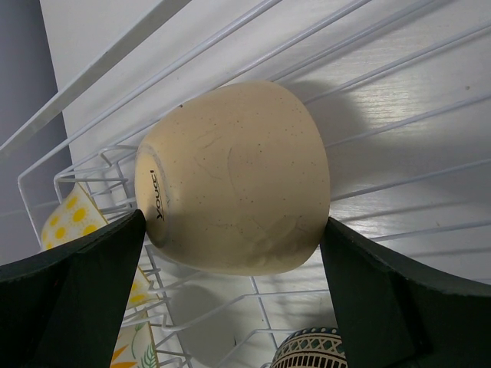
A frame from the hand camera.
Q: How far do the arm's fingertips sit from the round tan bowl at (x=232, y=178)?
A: 0.040 meters.
